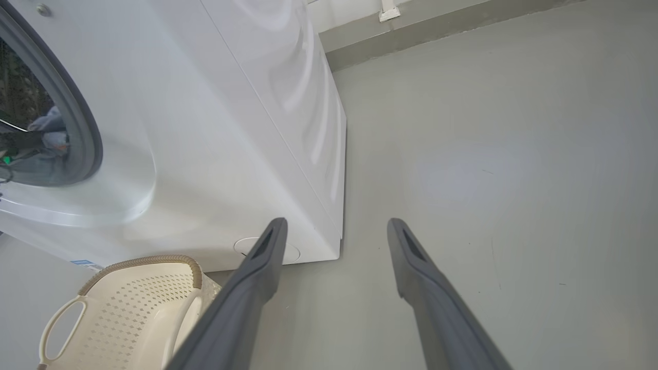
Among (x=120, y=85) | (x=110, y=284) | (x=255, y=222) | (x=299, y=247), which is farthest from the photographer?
(x=110, y=284)

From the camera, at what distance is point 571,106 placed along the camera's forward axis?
459 mm

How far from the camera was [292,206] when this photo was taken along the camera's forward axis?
1.004ft

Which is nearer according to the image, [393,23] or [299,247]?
[299,247]

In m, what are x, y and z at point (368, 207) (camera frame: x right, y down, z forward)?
(0.077, 0.046, 0.488)

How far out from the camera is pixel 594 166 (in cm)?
37.4

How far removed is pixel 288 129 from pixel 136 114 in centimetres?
15.1

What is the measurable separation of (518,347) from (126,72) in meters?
0.470

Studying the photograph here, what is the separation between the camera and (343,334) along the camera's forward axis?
0.361m

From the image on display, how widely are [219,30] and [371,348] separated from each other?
0.404 metres

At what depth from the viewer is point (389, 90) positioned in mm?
709

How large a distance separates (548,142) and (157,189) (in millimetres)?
612

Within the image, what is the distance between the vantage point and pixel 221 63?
0.207 m

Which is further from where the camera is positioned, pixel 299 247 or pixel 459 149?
pixel 459 149

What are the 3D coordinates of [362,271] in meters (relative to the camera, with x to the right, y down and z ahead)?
(0.055, 0.143, 0.411)

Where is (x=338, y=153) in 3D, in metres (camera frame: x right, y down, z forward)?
(0.019, -0.062, 0.524)

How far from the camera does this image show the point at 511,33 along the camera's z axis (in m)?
0.670

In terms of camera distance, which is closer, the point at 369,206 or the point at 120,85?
the point at 120,85

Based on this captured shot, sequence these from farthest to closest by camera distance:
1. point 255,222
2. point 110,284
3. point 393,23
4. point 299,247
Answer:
point 393,23
point 110,284
point 299,247
point 255,222

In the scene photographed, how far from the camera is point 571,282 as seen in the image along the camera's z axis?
11.71 inches

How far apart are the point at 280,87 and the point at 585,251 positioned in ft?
1.451

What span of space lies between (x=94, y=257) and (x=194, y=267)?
0.287m

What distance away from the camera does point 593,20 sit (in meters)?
0.586
